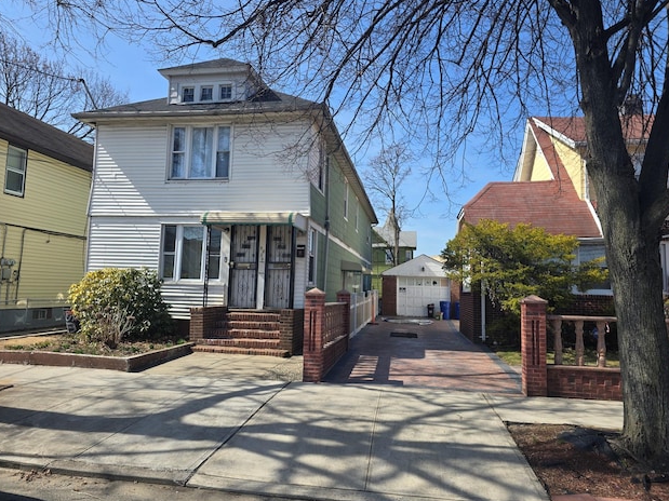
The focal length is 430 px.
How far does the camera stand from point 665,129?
467cm

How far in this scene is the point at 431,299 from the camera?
2624 centimetres

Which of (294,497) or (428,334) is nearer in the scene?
(294,497)

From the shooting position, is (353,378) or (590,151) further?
(353,378)

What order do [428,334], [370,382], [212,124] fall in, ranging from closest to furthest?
[370,382], [212,124], [428,334]

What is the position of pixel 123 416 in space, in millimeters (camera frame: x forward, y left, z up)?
(5357, 2647, -2085)

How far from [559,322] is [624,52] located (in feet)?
13.0

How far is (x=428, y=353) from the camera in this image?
1090 cm

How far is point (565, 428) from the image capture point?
514 cm

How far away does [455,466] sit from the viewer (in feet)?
13.7

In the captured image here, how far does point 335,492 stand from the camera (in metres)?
3.71

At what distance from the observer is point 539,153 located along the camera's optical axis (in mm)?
19239

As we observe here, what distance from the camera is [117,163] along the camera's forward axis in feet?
39.6

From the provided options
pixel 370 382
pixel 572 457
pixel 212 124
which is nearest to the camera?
pixel 572 457

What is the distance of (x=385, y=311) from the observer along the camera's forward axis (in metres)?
26.6

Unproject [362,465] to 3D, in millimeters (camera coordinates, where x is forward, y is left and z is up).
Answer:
(4200, -276, -2124)

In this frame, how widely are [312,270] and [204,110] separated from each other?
204 inches

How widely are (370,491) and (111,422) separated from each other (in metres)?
3.31

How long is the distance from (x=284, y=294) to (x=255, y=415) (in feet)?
18.9

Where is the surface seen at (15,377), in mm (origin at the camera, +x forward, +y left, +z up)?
(7033, 5257, -2095)

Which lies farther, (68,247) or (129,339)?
(68,247)

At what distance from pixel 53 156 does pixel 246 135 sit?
8397mm

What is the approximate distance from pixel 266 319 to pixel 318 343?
3.55 metres
